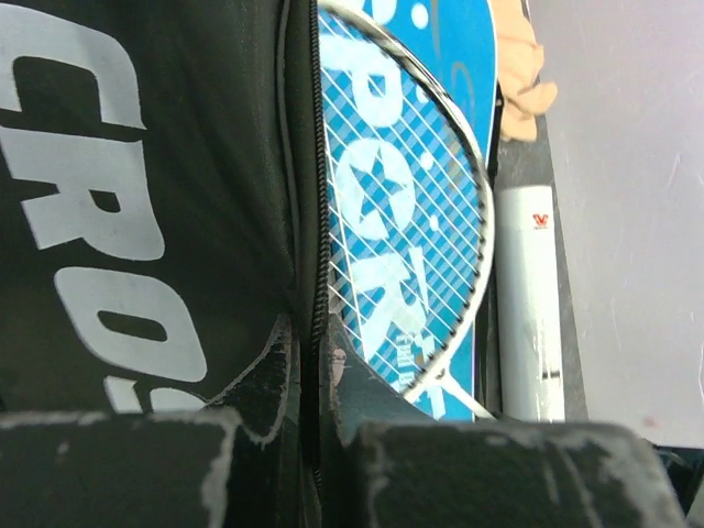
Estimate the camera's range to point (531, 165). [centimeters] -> 66.0 cm.
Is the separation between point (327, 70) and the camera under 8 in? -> No.
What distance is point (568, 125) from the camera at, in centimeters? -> 70.0 cm.
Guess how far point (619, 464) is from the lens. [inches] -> 1.3 in.
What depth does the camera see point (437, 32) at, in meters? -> 0.478 m.
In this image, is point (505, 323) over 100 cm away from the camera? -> No.
